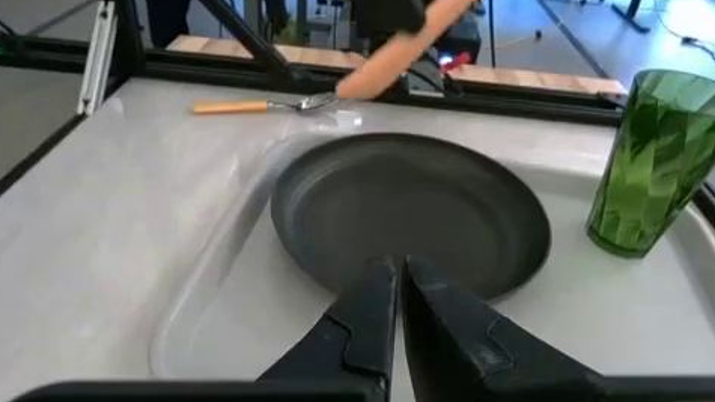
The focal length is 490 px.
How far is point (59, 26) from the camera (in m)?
2.97
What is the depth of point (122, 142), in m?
0.56
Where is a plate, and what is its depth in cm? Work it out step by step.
Location: (407, 216)
Endpoints: (269, 208), (547, 220)
Apparent span = sqrt((547 - 269)^2 + (220 - 208)^2) = 278 px
True span: about 25.4 cm
Distance from the camera = focal length * true span / apparent span = 490 * 25.4 / 278 = 44.8 cm
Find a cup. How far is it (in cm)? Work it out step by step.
Location: (664, 155)
Endpoints: (641, 256), (700, 76)
Apparent span = sqrt((700 - 641)^2 + (256 - 76)^2) = 189 px
True span: about 16.8 cm
Distance from the camera = focal length * true span / apparent span = 490 * 16.8 / 189 = 43.6 cm
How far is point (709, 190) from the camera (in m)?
0.55
